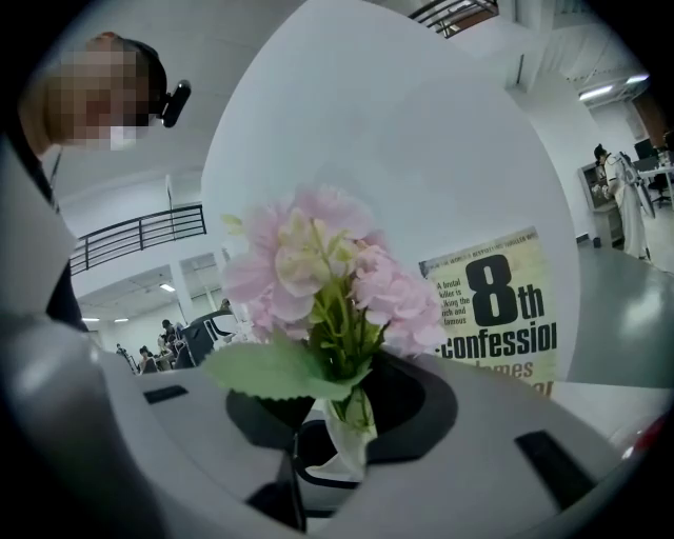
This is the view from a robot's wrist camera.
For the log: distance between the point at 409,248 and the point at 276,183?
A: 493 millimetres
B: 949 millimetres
A
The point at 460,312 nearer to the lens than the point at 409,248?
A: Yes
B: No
A
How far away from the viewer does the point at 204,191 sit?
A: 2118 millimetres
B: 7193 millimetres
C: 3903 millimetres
A
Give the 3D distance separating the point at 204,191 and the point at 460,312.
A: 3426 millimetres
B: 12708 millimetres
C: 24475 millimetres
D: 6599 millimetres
A
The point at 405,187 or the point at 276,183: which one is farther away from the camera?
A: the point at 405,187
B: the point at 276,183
B
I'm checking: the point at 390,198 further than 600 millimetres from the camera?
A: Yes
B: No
B
